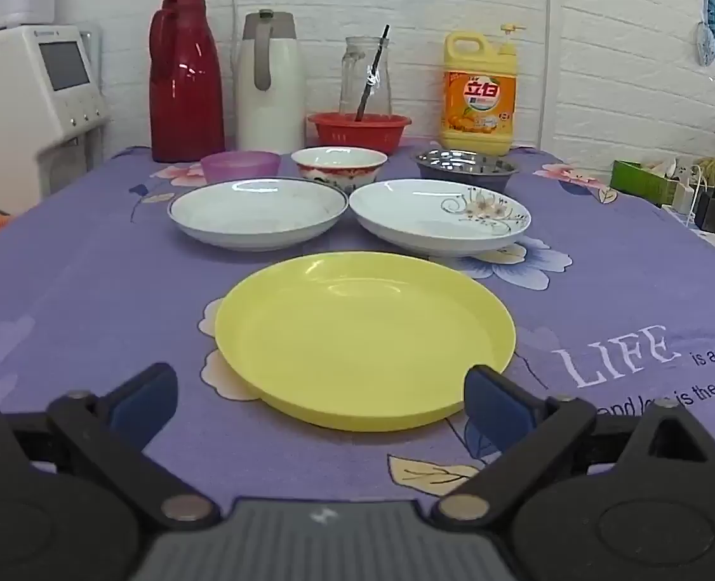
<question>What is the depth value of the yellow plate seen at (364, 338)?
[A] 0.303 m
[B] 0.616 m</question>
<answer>A</answer>
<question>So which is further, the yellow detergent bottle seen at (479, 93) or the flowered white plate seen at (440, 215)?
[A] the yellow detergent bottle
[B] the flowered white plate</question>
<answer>A</answer>
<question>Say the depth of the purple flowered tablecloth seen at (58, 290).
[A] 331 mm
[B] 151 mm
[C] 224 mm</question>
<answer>A</answer>
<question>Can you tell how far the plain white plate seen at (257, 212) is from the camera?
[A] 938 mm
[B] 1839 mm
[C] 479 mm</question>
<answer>C</answer>
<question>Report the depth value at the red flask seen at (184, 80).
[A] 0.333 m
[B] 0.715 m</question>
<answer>B</answer>
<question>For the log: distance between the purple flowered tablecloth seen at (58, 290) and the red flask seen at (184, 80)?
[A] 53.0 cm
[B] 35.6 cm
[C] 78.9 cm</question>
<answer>A</answer>
